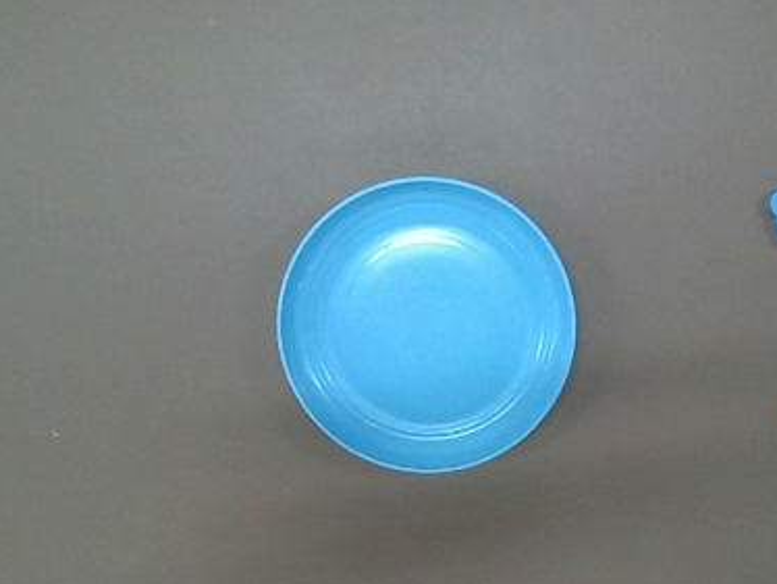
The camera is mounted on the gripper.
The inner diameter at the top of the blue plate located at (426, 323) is 18.6 cm.
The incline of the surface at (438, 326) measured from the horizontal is 0°.
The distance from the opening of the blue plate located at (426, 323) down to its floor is 1.9 cm.
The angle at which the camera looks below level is 83°.
